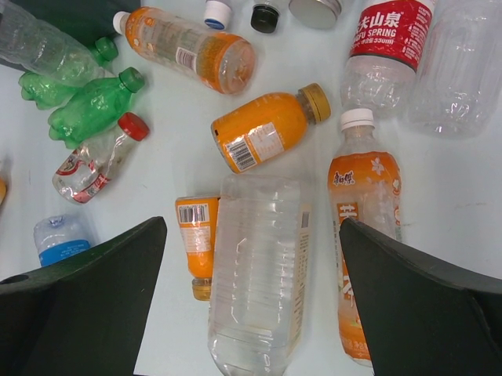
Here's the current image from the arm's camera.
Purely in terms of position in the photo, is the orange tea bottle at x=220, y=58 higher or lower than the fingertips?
Higher.

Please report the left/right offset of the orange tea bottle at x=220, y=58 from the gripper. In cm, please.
Left 3.4 cm.

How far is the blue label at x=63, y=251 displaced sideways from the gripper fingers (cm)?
Left 25.9 cm.

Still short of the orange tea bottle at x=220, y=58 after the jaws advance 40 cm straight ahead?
Nope.

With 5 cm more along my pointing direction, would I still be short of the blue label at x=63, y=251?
Yep.

